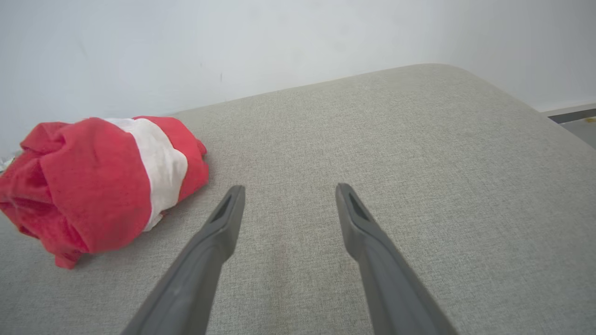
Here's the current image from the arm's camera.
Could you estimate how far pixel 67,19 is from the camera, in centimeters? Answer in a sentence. It's roughly 43.4 centimeters from the lens.
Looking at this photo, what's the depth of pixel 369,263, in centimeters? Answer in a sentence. Its depth is about 7.3 centimeters.
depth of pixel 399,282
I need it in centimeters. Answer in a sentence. Its depth is about 6.3 centimeters.
